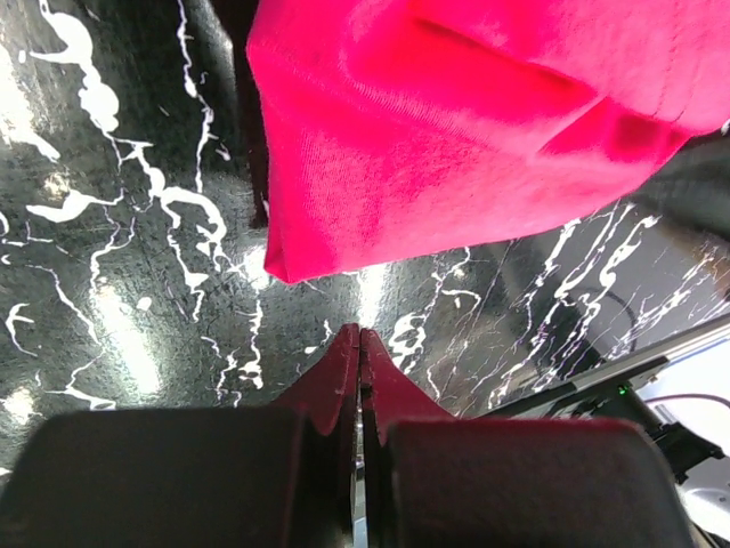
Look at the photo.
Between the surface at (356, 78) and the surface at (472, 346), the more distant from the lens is the surface at (472, 346).
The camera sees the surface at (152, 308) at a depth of 6.7 inches.
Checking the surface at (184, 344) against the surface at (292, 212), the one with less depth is the surface at (292, 212).
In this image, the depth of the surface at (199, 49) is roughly 4.5 inches.
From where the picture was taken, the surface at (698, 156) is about 10.2 inches away.
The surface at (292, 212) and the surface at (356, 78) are 1.8 inches apart.
